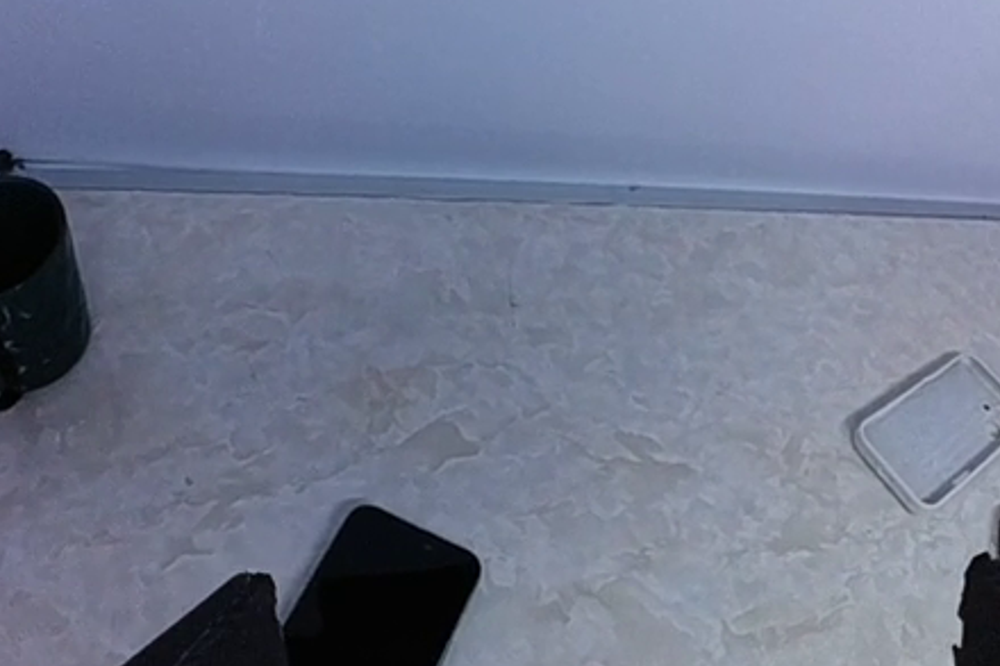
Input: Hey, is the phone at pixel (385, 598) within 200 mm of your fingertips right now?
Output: no
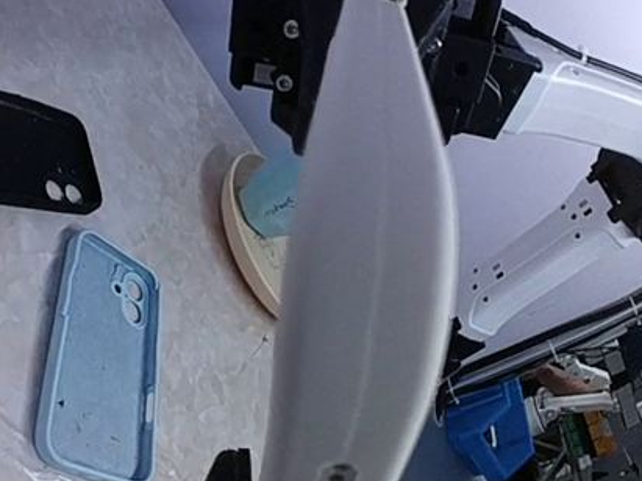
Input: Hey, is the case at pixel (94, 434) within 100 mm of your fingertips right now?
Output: no
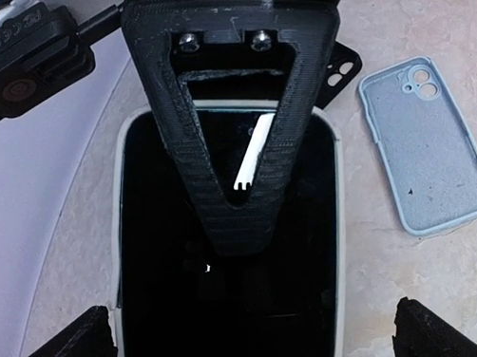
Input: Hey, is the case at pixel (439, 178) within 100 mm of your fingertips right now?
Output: no
